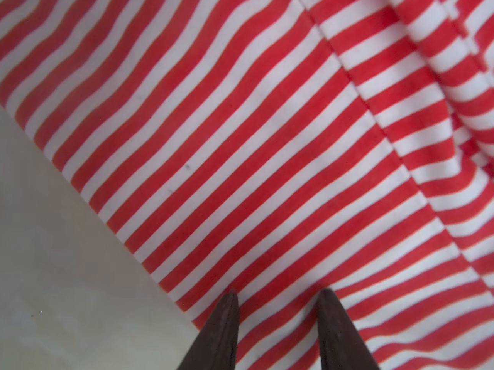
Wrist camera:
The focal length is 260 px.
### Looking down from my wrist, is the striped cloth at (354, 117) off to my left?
Nope.

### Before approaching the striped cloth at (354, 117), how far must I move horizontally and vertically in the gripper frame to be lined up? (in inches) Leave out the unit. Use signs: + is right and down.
(1.0, -2.6)

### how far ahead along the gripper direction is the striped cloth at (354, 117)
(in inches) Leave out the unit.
0.6

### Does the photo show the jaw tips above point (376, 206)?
Nope.

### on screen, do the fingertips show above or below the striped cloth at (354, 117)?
Below.

